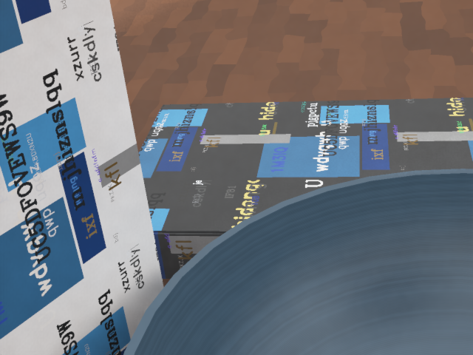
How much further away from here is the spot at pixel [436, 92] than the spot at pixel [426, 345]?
7.9 in

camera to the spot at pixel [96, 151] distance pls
7.9 in

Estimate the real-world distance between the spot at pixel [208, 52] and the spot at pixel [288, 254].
12.7 in

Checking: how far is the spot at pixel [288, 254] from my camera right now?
10.2 in

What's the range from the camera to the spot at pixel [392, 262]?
10.6 in

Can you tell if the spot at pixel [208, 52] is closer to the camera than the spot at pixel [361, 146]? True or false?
False

